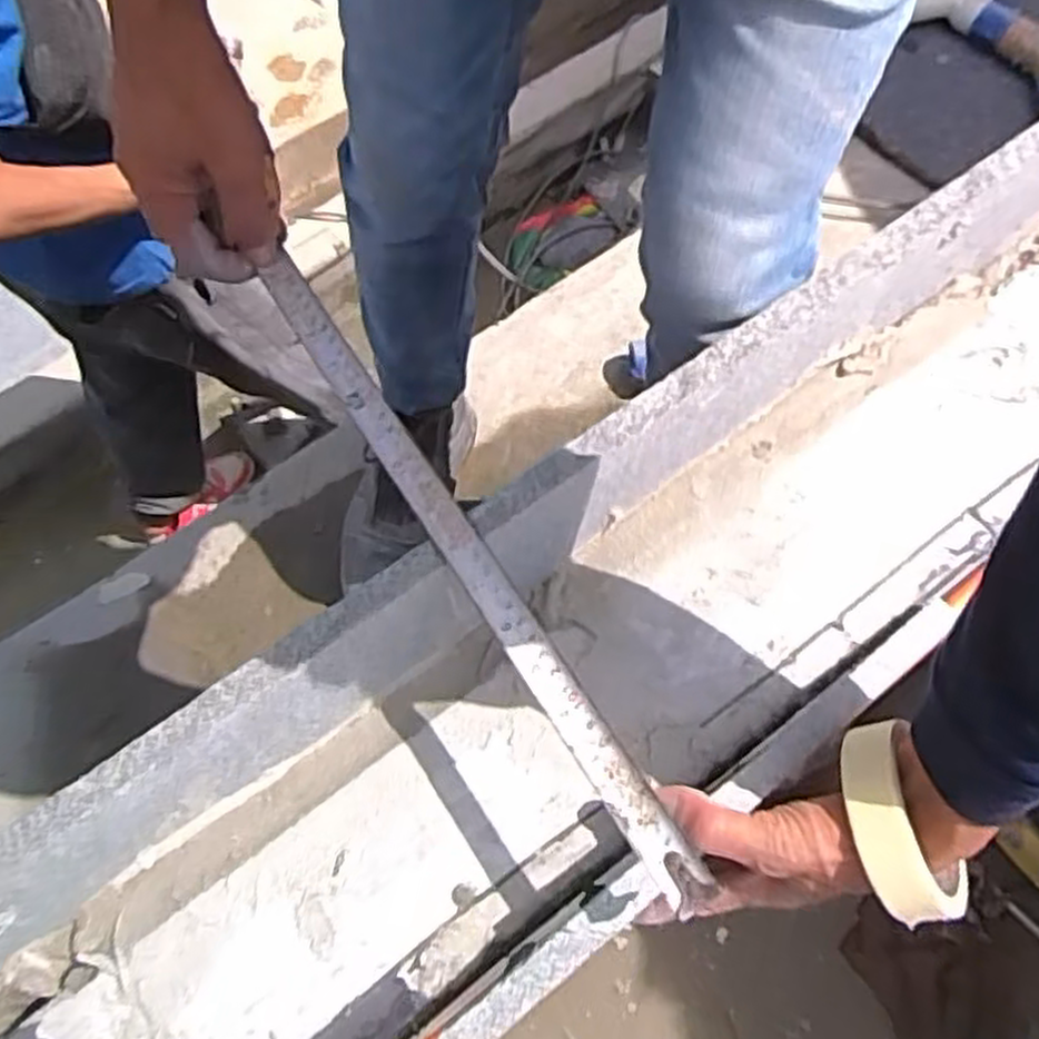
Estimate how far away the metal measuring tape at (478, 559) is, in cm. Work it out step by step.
Edges: (272, 261), (688, 886)
Actual span ≈ 38.4 cm
Apparent span = √((688 − 272)² + (886 − 261)²) = 751 px
Focal length ≈ 880 px
Depth = focal length × actual span / apparent span = 880 × 38.4 / 751 = 45.0 cm
